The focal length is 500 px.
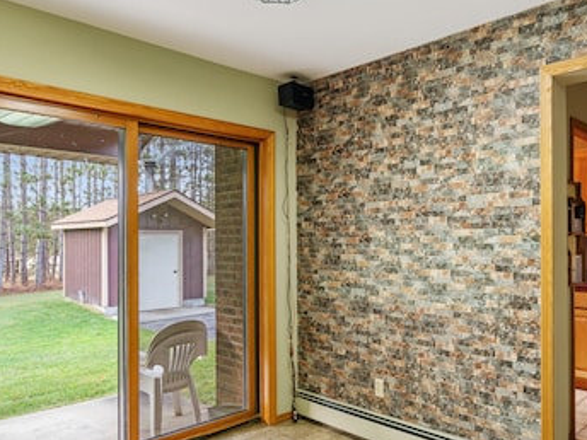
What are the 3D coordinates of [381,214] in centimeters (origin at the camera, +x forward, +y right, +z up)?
(321, 58, 4)

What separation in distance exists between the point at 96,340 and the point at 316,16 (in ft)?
7.28

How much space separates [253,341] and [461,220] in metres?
1.86

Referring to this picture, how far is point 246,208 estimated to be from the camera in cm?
382

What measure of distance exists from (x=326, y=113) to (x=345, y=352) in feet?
5.55

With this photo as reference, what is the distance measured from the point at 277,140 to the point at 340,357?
164cm

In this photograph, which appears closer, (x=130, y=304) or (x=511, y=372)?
(x=511, y=372)

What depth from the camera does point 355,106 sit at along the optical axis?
342 cm

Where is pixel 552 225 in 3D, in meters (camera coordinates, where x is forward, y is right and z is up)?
(2.33, 1.29, -0.03)

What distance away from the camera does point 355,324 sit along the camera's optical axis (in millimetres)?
3366

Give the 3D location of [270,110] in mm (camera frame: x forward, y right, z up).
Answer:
(3788, -141, 797)

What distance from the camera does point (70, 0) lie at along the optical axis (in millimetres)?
2719

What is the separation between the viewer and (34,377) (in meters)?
2.98

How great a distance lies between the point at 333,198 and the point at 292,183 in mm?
442

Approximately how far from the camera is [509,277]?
250cm

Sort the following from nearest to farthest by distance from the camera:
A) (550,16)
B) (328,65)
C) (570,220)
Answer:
1. (550,16)
2. (570,220)
3. (328,65)

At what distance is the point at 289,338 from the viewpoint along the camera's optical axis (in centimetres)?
380

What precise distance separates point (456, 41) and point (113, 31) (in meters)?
1.93

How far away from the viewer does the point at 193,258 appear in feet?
11.7

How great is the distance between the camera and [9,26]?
2763 mm

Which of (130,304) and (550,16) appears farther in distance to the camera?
(130,304)

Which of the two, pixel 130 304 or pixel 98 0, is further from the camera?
pixel 130 304

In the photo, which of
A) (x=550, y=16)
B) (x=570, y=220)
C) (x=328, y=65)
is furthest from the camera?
(x=328, y=65)
